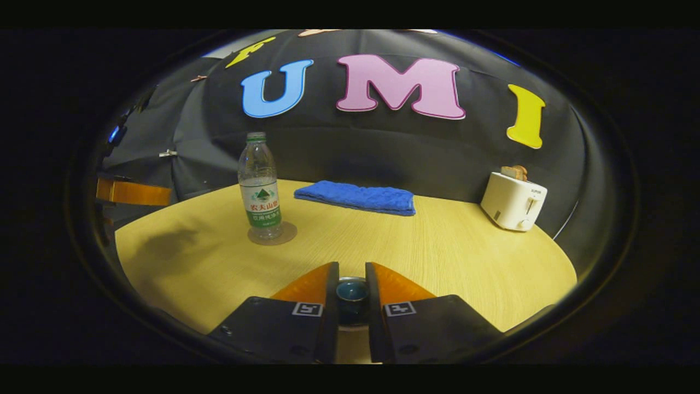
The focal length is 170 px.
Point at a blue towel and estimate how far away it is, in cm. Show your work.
Pixel: (387, 200)
Opposite edges: (299, 188), (413, 203)
Span in the image = sqrt((413 - 299)^2 + (203 - 188)^2) = 115 px
True span ≈ 34.3 cm
Depth = focal length * true span / span in the image = 170 * 34.3 / 115 = 50.7 cm
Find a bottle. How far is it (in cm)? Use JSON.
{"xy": [256, 168], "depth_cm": 23.5}
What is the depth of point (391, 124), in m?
0.475
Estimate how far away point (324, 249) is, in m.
0.286
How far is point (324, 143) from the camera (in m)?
0.569
